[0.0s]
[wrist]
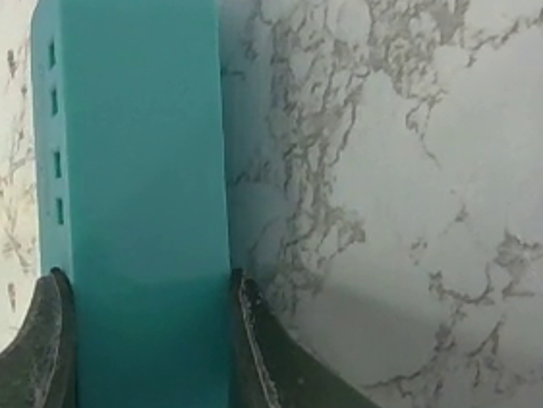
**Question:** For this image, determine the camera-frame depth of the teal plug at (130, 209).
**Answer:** Approximately 13.7 centimeters.

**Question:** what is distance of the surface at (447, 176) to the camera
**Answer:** Approximately 12.4 centimeters.

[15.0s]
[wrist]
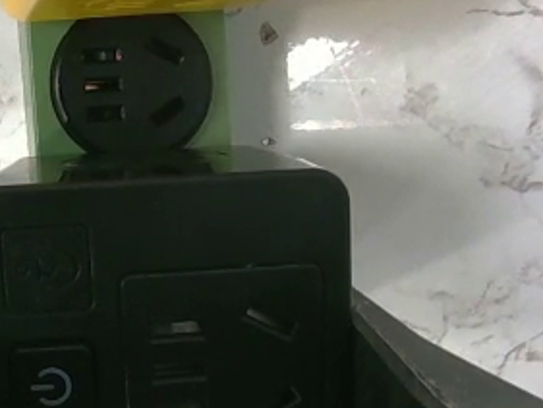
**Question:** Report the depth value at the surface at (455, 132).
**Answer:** Approximately 18.2 centimeters.

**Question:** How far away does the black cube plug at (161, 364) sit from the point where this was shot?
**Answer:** Approximately 11.6 centimeters.

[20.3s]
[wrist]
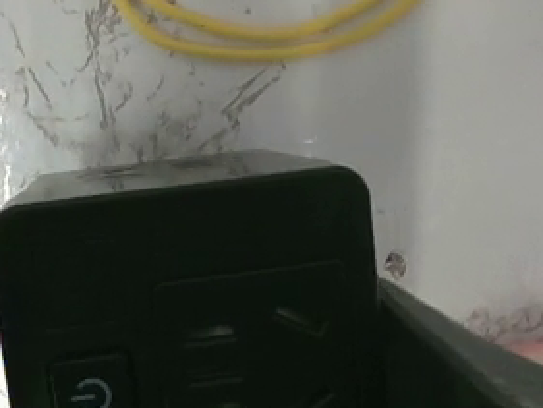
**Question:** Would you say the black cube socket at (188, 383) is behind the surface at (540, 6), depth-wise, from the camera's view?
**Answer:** No.

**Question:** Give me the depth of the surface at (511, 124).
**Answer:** Approximately 18.7 centimeters.

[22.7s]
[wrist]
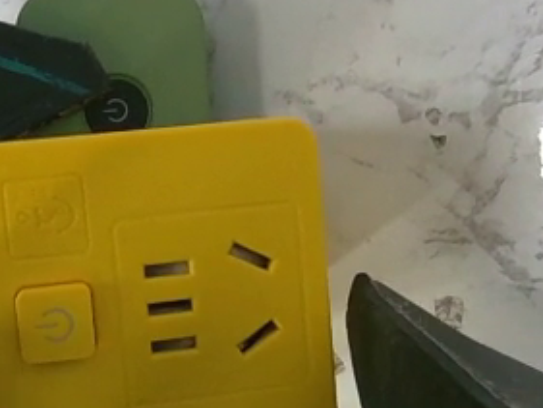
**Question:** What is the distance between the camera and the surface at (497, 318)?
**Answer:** Approximately 16.2 centimeters.

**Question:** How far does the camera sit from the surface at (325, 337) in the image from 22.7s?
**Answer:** Approximately 12.8 centimeters.

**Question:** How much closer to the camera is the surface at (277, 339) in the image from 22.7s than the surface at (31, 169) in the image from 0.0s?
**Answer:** 12.6 centimeters.

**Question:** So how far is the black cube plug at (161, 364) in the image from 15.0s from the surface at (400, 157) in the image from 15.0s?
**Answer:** Approximately 9.3 centimeters.

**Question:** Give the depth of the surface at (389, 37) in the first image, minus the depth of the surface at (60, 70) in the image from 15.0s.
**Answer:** -3.2 centimeters.

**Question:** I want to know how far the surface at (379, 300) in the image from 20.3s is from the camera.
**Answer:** Approximately 13.2 centimeters.

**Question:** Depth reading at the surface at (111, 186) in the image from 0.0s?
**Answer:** Approximately 13.6 centimeters.

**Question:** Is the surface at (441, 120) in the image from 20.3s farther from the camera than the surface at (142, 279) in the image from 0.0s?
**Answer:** Yes.

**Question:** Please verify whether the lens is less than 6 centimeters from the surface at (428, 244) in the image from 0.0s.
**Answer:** No.

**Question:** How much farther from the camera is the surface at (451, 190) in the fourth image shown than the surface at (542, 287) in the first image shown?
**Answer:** 5.2 centimeters.

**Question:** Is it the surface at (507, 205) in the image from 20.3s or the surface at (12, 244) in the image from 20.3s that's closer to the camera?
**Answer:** The surface at (12, 244) in the image from 20.3s.

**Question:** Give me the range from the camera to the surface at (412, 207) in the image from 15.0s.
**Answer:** Approximately 18.8 centimeters.

